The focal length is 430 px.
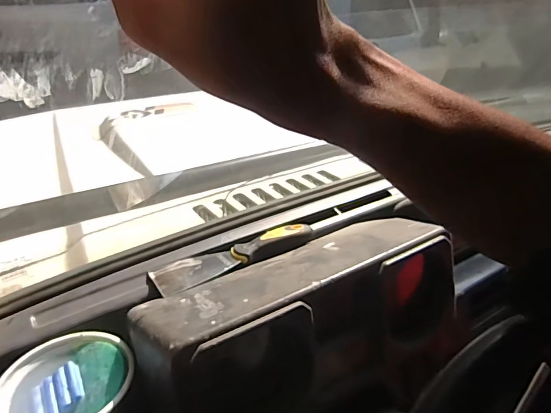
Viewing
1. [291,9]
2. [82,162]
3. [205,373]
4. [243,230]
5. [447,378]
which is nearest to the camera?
[291,9]

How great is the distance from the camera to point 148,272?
0.49m

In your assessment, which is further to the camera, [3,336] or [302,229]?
[302,229]

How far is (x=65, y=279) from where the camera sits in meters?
0.51

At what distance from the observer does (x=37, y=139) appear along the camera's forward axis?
1196 millimetres

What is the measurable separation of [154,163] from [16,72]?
709 mm

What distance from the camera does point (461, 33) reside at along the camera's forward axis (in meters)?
1.05

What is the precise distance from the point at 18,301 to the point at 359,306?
36.9 centimetres

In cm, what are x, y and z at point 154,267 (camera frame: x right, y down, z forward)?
(-14.3, 7.2, 50.5)

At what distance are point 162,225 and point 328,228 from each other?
308 millimetres

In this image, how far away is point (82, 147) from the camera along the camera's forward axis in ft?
3.50

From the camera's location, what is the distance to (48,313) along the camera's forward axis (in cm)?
43.9

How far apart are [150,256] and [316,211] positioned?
22.6 centimetres

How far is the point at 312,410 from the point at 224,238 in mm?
241

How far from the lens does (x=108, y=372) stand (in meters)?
0.39

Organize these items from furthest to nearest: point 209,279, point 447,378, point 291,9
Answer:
point 209,279 > point 447,378 > point 291,9

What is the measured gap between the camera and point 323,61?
162 mm

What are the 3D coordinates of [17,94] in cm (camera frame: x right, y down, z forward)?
(-13.3, -5.8, 22.1)

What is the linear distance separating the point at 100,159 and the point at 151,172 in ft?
0.62

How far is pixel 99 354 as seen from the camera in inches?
15.98

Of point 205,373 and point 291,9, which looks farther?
point 205,373

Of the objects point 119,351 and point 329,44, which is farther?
point 119,351

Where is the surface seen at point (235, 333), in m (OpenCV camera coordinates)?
(-0.031, 0.100, 0.336)
